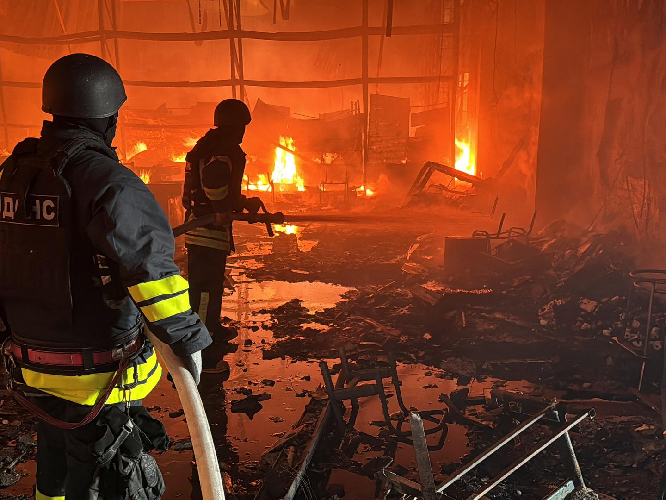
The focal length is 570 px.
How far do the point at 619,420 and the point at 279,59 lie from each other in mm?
16743

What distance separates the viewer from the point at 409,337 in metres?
5.34

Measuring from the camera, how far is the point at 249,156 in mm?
16422

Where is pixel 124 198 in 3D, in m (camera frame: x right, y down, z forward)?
(-0.67, -0.17, 1.81)

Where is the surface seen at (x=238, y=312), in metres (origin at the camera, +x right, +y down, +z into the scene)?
(-1.02, 0.67, 6.11)

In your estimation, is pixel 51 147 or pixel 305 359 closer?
pixel 51 147

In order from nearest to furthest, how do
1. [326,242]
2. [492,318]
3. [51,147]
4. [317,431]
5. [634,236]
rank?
[51,147], [317,431], [492,318], [634,236], [326,242]

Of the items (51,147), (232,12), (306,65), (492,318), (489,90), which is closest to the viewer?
(51,147)

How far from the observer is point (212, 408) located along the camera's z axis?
3914 millimetres

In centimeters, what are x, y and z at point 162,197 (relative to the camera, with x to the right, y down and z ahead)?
(-309, -94, 1021)

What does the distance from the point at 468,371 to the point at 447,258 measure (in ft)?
9.30

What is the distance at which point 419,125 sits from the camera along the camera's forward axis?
1670 centimetres

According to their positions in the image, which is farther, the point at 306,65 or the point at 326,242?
the point at 306,65

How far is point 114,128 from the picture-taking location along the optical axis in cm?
217

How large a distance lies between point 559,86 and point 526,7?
7.10 ft

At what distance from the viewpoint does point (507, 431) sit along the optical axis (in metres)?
3.45

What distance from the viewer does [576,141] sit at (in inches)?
334

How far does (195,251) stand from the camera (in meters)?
4.67

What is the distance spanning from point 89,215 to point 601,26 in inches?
313

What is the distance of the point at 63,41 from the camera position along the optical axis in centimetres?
1540

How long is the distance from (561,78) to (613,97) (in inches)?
60.6

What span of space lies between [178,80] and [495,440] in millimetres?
17949

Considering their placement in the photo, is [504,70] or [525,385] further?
[504,70]
